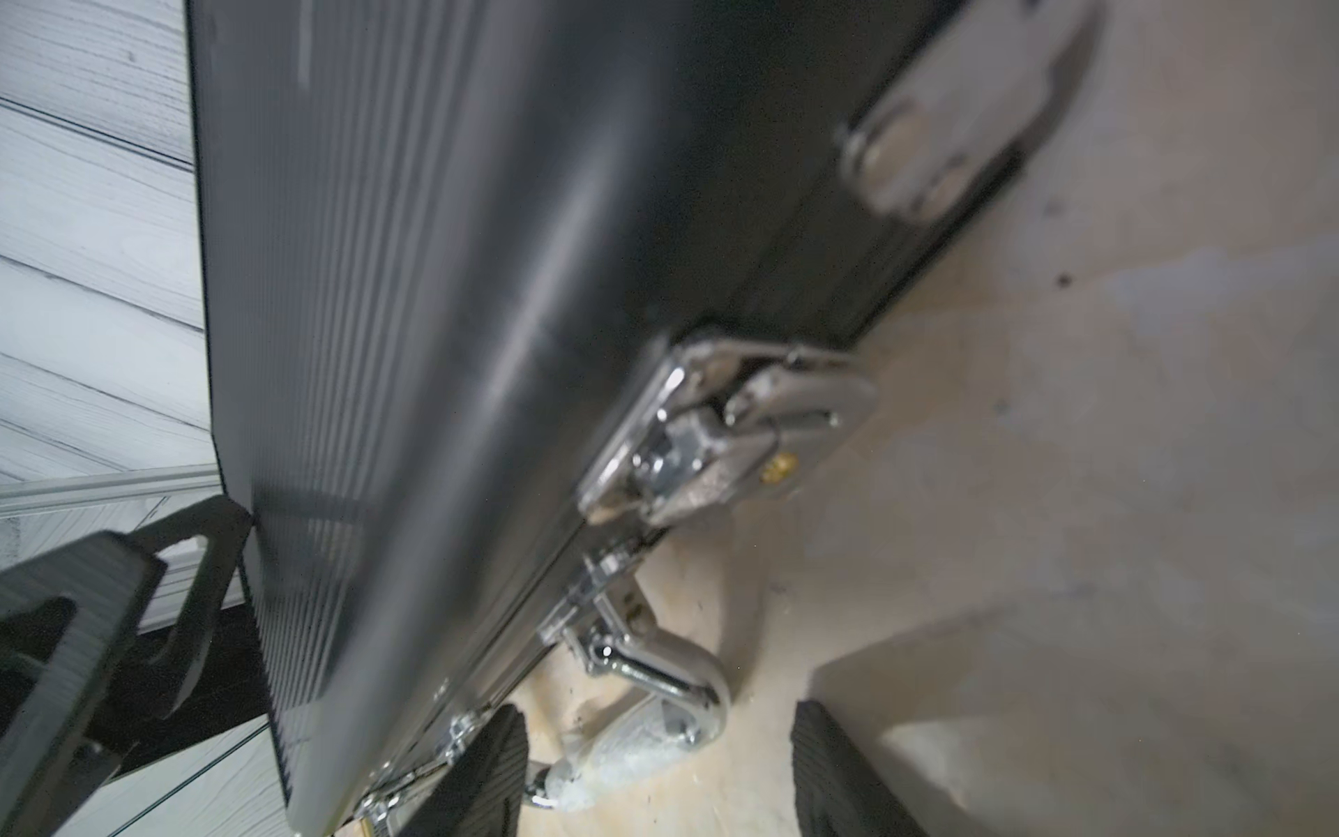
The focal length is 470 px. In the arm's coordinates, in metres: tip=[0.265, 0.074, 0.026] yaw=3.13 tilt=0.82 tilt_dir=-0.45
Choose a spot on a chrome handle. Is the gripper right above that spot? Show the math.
Chrome handle: at (653, 681)
Where the gripper would land: (683, 699)
Gap right in the picture ≈ -0.002 m
Gap up in the picture ≈ 0.007 m
Picture right, in the arm's axes = (cos(yaw), sin(yaw)) = (cos(3.13), sin(3.13)) = (-1.000, 0.012)
Picture up, in the arm's axes = (-sin(yaw), cos(yaw)) = (-0.012, -1.000)
Move = gap right × picture right + gap up × picture up = -0.002 × (-1.000, 0.012) + 0.007 × (-0.012, -1.000) = (0.002, -0.007) m
New position = tip + move = (0.265, 0.074) + (0.002, -0.007) = (0.267, 0.067) m
Length of the move = √(0.002² + (-0.007)²) = 0.007 m
Lined up (within 0.02 m)? 0.007 < 0.02, so yes
